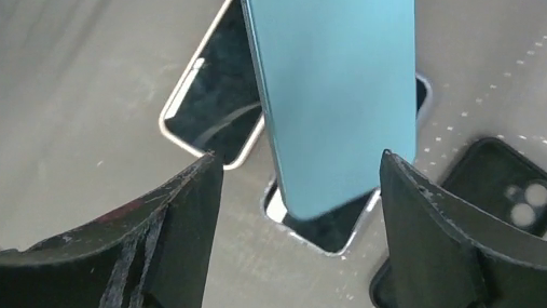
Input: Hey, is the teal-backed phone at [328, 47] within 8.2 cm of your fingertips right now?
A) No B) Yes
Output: B
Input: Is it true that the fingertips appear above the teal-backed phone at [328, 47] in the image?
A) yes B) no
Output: B
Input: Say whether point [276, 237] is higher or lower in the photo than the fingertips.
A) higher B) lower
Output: B
